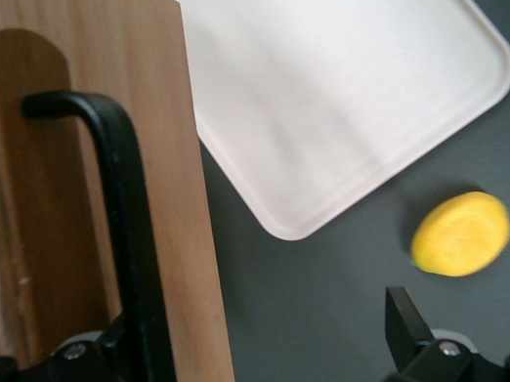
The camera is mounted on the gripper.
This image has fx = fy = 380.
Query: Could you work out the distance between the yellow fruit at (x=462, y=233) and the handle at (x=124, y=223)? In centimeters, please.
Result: 26.8 cm.
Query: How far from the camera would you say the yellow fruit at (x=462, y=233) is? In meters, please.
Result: 0.299 m.
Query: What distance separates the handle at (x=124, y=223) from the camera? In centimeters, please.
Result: 10.5 cm.
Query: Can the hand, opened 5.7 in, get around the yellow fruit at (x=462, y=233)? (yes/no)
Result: Yes.
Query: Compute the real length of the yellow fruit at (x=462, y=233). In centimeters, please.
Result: 8.5 cm.
